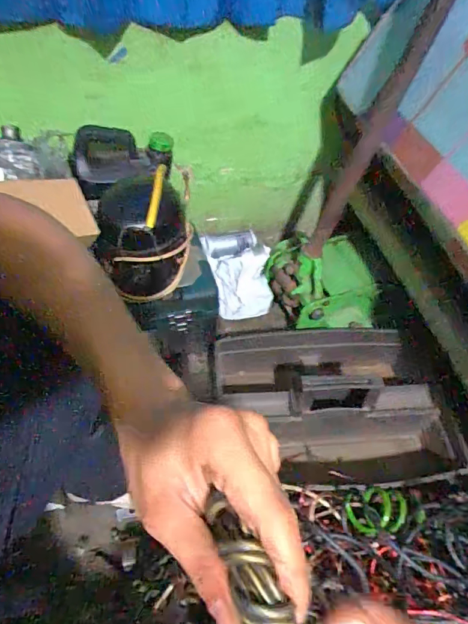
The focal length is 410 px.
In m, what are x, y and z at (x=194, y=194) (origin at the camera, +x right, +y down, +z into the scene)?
(-0.098, -0.290, 1.001)

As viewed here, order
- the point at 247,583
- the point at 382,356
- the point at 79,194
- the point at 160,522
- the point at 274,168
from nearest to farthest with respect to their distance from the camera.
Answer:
the point at 247,583 → the point at 160,522 → the point at 79,194 → the point at 382,356 → the point at 274,168

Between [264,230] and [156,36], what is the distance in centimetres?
49.8

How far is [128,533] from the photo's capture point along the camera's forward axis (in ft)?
2.133

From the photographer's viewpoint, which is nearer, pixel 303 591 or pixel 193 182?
pixel 303 591

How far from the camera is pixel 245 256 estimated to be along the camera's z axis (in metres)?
0.946

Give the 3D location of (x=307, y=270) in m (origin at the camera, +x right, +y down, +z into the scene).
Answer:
(0.146, -0.084, 0.820)

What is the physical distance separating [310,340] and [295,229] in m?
0.356

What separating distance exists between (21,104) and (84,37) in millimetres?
216

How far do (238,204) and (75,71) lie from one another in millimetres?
447

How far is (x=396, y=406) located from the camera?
735 mm

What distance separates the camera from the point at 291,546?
0.510 ft

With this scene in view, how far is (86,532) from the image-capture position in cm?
64.4

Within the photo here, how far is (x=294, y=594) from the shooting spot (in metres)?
0.154

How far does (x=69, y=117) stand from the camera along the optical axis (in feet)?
2.730

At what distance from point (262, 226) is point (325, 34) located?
45.4 cm

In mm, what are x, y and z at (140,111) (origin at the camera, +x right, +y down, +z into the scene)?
(-192, -414, 833)

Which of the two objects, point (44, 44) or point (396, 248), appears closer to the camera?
point (44, 44)

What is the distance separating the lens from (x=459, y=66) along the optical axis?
23.14 inches

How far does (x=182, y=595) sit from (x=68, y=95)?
2.955 ft

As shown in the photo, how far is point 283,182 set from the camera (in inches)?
38.57

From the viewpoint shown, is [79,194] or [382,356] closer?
[79,194]

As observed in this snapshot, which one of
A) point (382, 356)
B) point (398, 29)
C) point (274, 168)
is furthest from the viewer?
point (274, 168)
